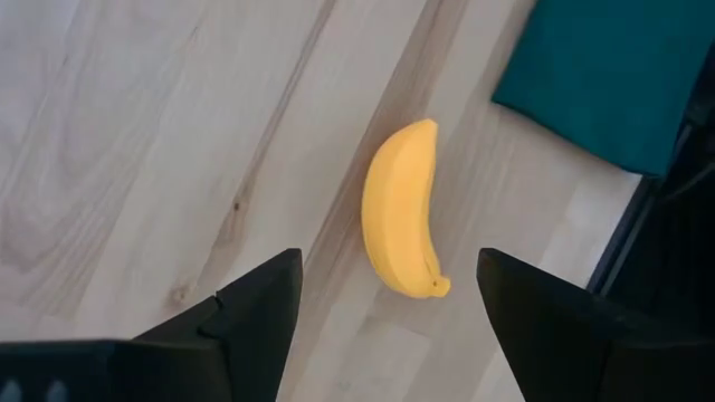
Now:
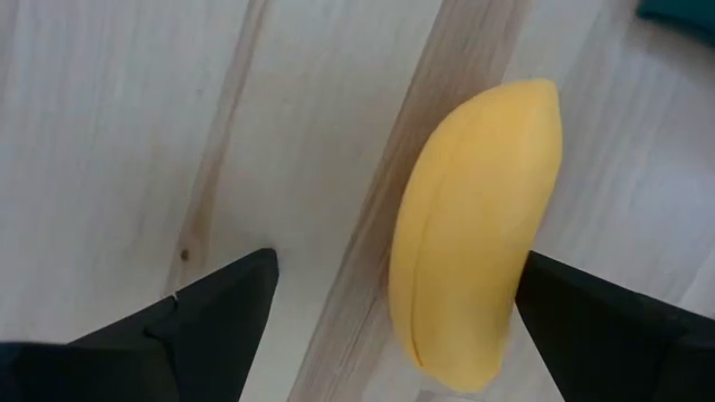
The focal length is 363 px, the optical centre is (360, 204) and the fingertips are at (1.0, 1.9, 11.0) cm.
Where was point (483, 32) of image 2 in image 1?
[409, 100]
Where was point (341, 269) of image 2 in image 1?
[322, 226]
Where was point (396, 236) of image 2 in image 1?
[362, 204]
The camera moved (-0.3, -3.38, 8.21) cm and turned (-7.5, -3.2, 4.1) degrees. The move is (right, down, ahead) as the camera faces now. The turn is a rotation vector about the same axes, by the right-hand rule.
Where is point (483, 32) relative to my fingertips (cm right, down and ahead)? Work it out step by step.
Same point in image 1: (409, 100)
Lens distortion: small
Corrected for the turn = (409, 100) rotated by (7.5, 3.2, -4.1) degrees = (423, 41)
Disparity in x = 423 - 483 = -60 px
Pixels from centre = 423 - 360 = 63 px
Depth = (focal length * move right - pixels from centre * move ahead) / disparity = (363 * (-0.3) - 63 * 8.21) / (-60) = (-108.9 - 517.23) / (-60) = -626.13 / (-60) = 10.4 cm
Right of the camera = (x - centre x) * depth / focal length = (483 - 360) * 10.4 / 363 = 3.5 cm
Down from the camera = (y - centre y) * depth / focal length = (32 - 204) * 10.4 / 363 = -4.9 cm
From the fingertips = (right, down, depth) - fingertips = (3.5, -4.9, 10.4) - (1.0, 1.9, 11.0) = (2.5, -6.8, -0.6) cm
Between the fingers? no
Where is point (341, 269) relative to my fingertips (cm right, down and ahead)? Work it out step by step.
Same point in image 1: (322, 226)
Lens distortion: small
Corrected for the turn = (322, 226) rotated by (7.5, 3.2, -4.1) degrees = (342, 180)
Disparity in y = 180 - 269 = -89 px
Pixels from centre = 180 - 204 = -24 px
Depth = (focal length * move down - pixels from centre * move ahead) / disparity = (363 * (-3.38) - (-24) * 8.21) / (-89) = (-1226.94 - (-197.04)) / (-89) = -1029.9 / (-89) = 11.6 cm
Right of the camera = (x - centre x) * depth / focal length = (341 - 360) * 11.6 / 363 = -0.6 cm
Down from the camera = (y - centre y) * depth / focal length = (269 - 204) * 11.6 / 363 = 2.1 cm
From the fingertips = (right, down, depth) - fingertips = (-0.6, 2.1, 11.6) - (1.0, 1.9, 11.0) = (-1.6, 0.2, 0.6) cm
Between the fingers? maybe
